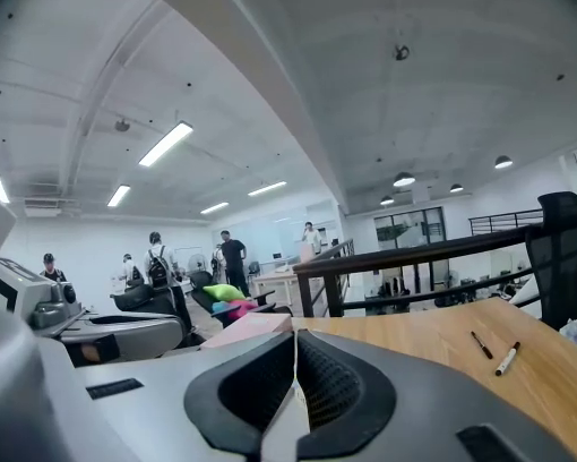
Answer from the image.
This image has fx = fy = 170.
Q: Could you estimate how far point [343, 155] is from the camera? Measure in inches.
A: About 176.6 inches
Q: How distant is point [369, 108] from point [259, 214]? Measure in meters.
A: About 4.424 meters
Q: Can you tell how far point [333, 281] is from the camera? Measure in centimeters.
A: About 79.0 centimeters
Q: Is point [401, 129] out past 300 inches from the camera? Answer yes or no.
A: No
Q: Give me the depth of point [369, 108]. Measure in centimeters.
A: About 275.8 centimeters
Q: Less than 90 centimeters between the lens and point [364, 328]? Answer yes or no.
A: Yes
